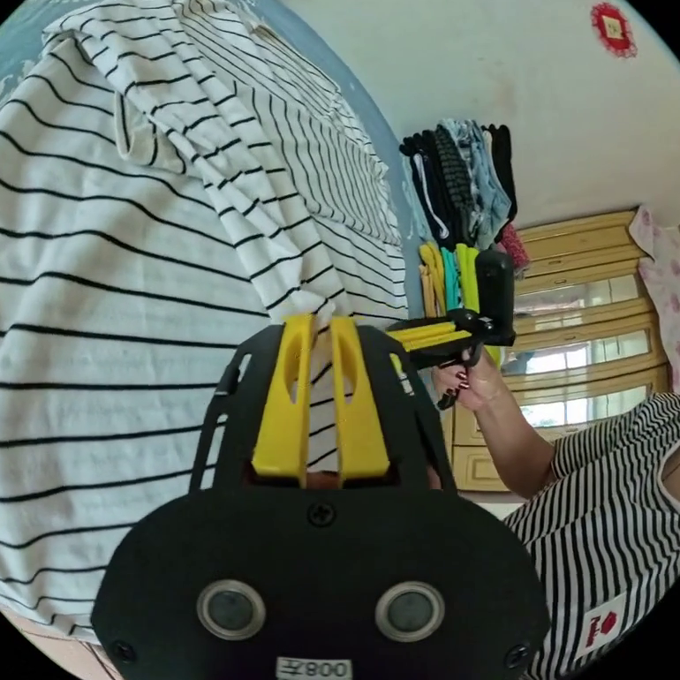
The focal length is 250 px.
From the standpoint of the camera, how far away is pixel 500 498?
1.458 metres

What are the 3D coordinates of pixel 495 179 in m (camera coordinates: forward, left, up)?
(0.598, -0.504, 0.493)

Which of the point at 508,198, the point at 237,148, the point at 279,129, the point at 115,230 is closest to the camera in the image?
the point at 115,230

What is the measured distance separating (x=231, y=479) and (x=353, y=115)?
0.620 meters

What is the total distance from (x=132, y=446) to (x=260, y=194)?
0.613ft

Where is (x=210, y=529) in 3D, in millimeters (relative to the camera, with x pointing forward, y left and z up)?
(42, 28, -44)

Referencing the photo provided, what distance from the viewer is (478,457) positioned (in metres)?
1.627

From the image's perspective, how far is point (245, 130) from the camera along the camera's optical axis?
0.151m

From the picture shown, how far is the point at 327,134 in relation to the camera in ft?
0.972

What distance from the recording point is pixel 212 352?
0.141 meters

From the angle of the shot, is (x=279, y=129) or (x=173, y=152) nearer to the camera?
(x=173, y=152)

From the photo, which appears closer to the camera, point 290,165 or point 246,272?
point 246,272

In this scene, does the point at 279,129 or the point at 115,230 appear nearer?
the point at 115,230

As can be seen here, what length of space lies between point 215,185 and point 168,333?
4.28 inches

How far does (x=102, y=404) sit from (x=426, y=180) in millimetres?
965

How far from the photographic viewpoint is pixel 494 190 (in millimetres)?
607

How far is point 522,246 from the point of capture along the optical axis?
3.710ft

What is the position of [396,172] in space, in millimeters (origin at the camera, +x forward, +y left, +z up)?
(650, -182, 509)

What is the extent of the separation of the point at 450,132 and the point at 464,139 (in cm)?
5.8

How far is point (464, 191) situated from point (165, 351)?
0.879 m

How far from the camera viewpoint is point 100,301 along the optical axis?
0.085 metres

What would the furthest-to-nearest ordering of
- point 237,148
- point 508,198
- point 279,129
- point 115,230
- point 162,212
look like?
1. point 508,198
2. point 279,129
3. point 237,148
4. point 162,212
5. point 115,230

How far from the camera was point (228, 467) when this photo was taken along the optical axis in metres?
0.060
